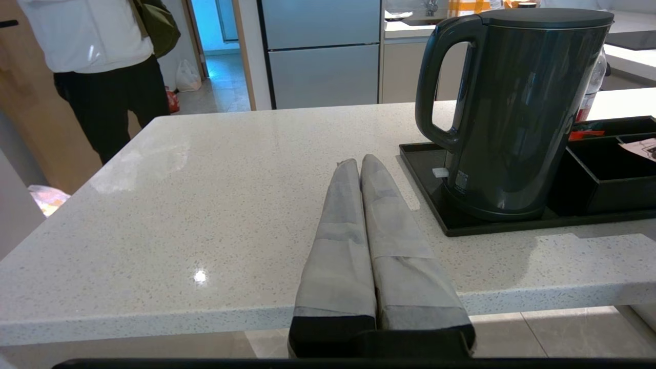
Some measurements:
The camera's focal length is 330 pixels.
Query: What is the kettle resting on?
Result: The kettle is on a black tray on the counter.
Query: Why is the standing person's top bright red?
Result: The person's top isn't red; it's white.
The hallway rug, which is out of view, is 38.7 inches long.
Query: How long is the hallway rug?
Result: 38.7 inches
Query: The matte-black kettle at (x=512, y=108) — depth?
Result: The z-distance from the camera to the matte-black kettle at (x=512, y=108) is 370 mm.
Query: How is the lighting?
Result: Bright, with some glare
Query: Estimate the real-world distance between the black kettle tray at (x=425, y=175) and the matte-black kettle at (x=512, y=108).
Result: Measured point to point, the black kettle tray at (x=425, y=175) and the matte-black kettle at (x=512, y=108) are 206 mm apart.
